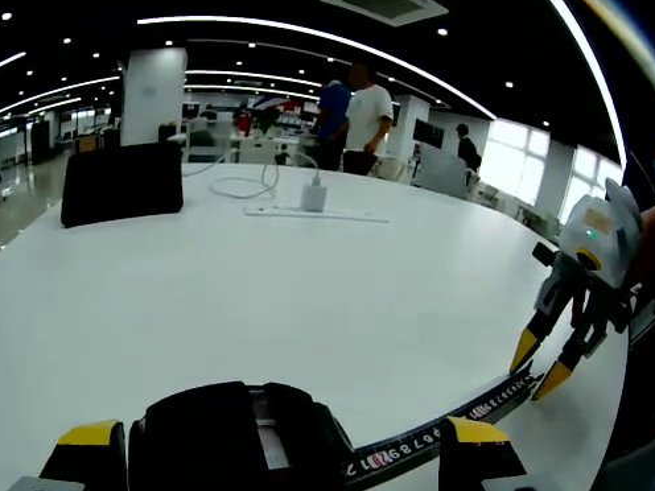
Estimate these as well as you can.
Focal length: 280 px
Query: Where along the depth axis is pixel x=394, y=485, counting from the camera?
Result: 11.6cm
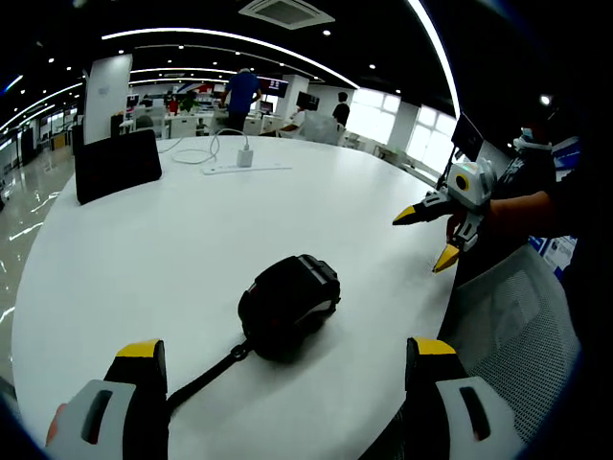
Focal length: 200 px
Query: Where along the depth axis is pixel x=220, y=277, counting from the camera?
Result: 23.0cm
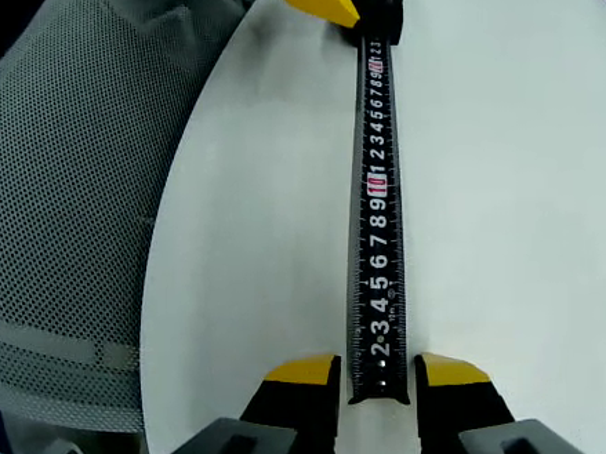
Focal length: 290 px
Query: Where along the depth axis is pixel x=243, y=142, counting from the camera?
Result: 19.6cm
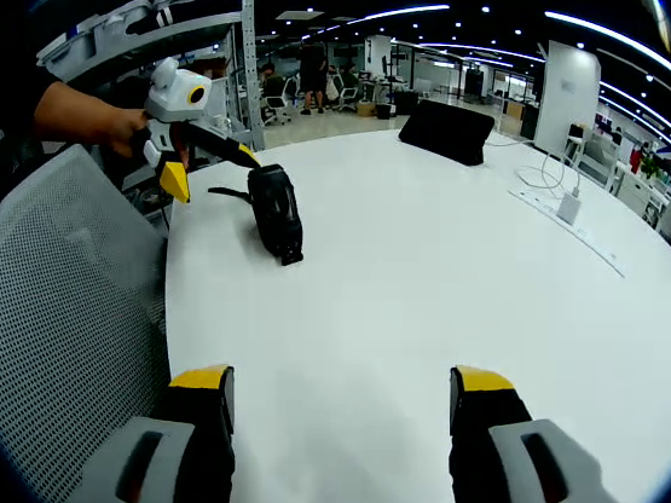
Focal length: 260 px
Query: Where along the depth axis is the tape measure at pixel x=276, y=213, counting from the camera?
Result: 26.2cm
